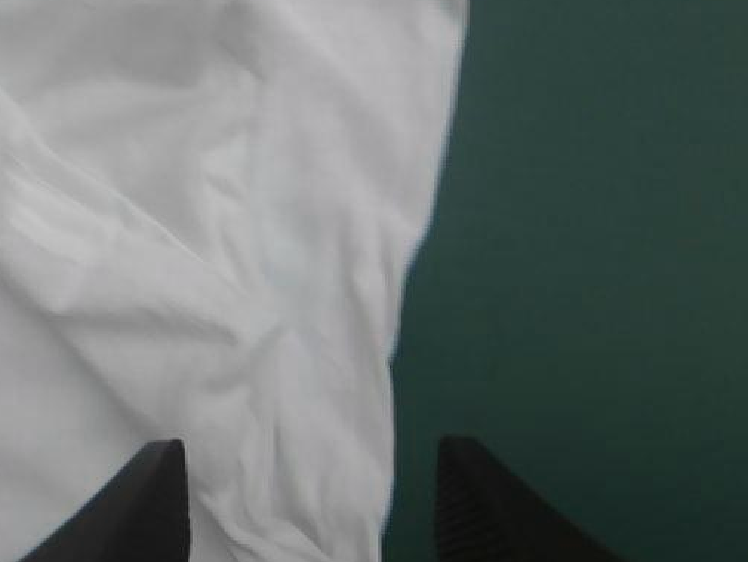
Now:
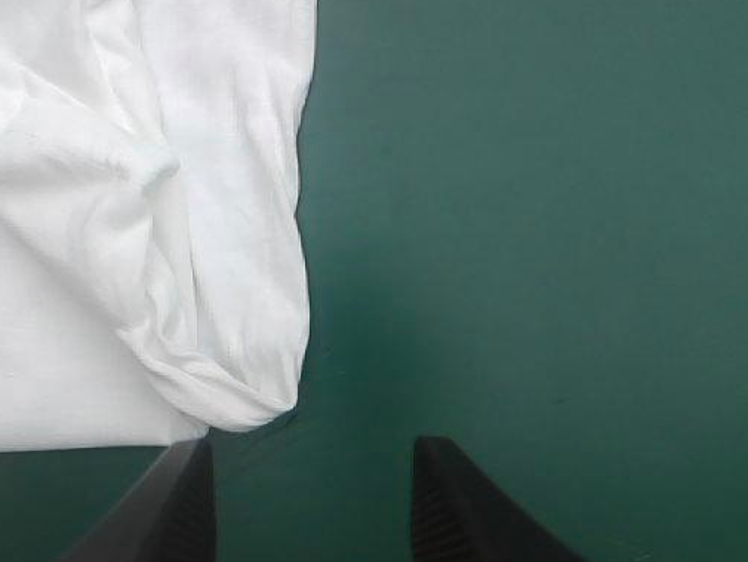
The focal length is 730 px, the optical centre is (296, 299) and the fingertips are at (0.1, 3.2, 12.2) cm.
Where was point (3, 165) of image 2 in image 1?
[96, 313]
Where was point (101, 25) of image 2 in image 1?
[216, 167]
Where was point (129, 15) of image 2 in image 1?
[246, 157]
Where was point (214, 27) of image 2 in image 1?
[329, 171]
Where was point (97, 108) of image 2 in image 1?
[201, 254]
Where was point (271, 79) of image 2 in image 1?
[384, 233]
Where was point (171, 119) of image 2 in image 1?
[273, 264]
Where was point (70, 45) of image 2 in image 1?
[181, 185]
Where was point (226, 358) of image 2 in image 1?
[301, 513]
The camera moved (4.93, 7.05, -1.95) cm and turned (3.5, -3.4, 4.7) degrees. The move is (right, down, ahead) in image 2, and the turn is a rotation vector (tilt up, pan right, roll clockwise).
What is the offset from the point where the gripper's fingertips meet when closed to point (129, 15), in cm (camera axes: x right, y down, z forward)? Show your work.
In image 1: (246, 157)
Lens distortion: small
Without the rotation = (246, 157) rotated by (-3.5, 3.4, -4.7) degrees = (280, 206)
Parallax in y = 206 − 15 = 191 px
Pixels from centre = 206 − 299 = -93 px
Depth = (focal length × move down − pixels from centre × move ahead) / parallax = (730 × 7.05 − (-93) × (-1.95)) / 191 = (5146.5 − 181.35) / 191 = 4965.15 / 191 = 26.0 cm
Right of the camera = (x − centre x) × depth / focal length = (129 − 296) × 26.0 / 730 = -5.9 cm
Down from the camera = (y − centre y) × depth / focal length = (15 − 299) × 26.0 / 730 = -10.1 cm
From the fingertips = (right, down, depth) − fingertips = (-5.9, -10.1, 26.0) − (0.1, 3.2, 12.2) = (-6.0, -13.3, 13.8) cm
Would closing now pinch that exact spot? no
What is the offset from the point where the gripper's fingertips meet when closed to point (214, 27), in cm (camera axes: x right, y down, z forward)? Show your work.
In image 1: (329, 171)
Lens distortion: small
Without the rotation = (329, 171) rotated by (-3.5, 3.4, -4.7) degrees = (363, 212)
Parallax in y = 212 − 27 = 185 px
Pixels from centre = 212 − 299 = -87 px
Depth = (focal length × move down − pixels from centre × move ahead) / parallax = (730 × 7.05 − (-87) × (-1.95)) / 185 = (5146.5 − 169.65) / 185 = 4976.85 / 185 = 26.9 cm
Right of the camera = (x − centre x) × depth / focal length = (214 − 296) × 26.9 / 730 = -3.0 cm
Down from the camera = (y − centre y) × depth / focal length = (27 − 299) × 26.9 / 730 = -10.0 cm
From the fingertips = (right, down, depth) − fingertips = (-3.0, -10.0, 26.9) − (0.1, 3.2, 12.2) = (-3.1, -13.2, 14.7) cm
Would closing now pinch that exact spot? no
